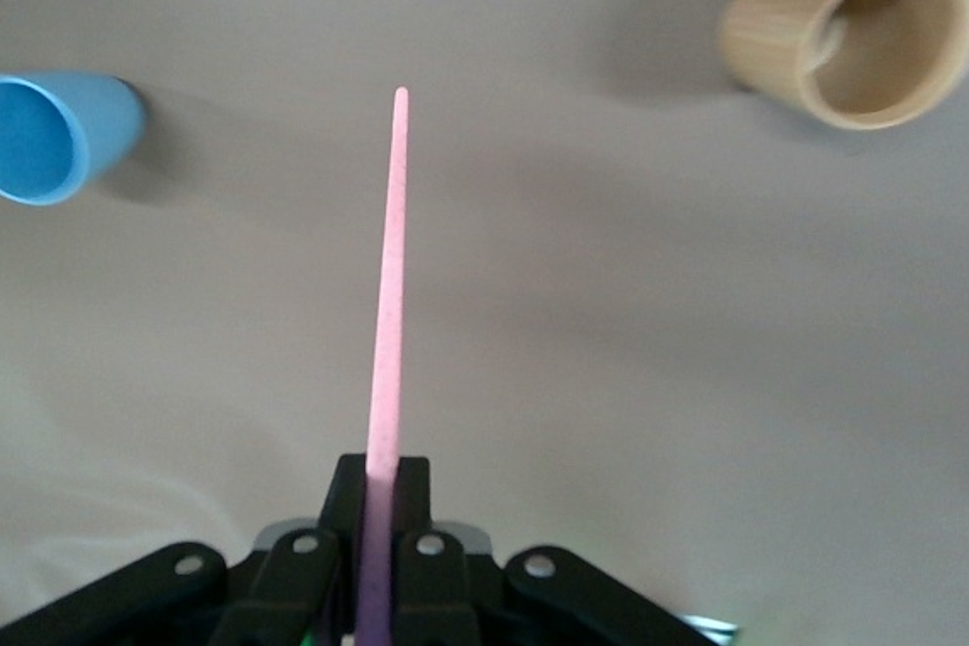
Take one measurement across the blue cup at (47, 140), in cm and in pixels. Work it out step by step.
Actual size ≈ 8.2 cm
Edges: (47, 72), (47, 204)
Size in the image = 204 − 72 = 132 px
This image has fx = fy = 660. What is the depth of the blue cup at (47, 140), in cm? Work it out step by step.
Distance = focal length × actual size / size in the image = 660 × 8.2 / 132 = 41.0 cm
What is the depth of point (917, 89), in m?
0.336
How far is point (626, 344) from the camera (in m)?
0.540
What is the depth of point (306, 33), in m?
0.460
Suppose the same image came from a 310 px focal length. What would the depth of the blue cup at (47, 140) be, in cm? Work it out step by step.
Distance = focal length × actual size / size in the image = 310 × 8.2 / 132 = 19.3 cm
